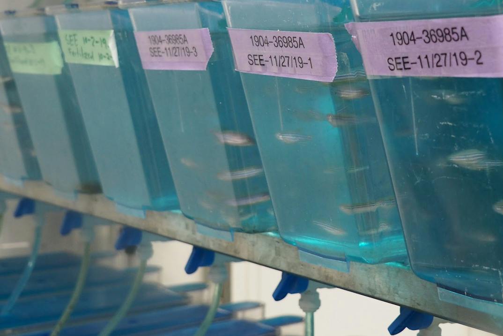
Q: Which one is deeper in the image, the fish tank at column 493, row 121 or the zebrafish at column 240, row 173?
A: the zebrafish
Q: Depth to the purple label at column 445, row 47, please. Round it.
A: 21 inches
